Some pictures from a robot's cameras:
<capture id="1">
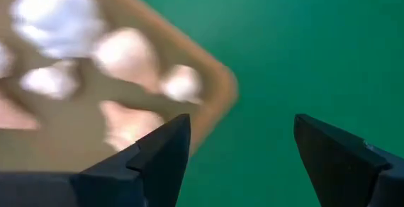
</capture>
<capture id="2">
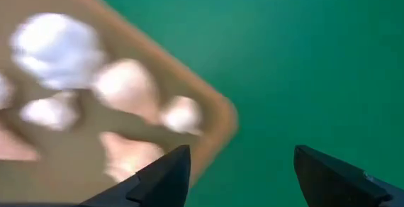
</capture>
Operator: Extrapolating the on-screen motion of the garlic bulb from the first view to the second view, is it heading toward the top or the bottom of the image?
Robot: The bottom.
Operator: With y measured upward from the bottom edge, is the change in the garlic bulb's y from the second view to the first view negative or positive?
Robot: Positive.
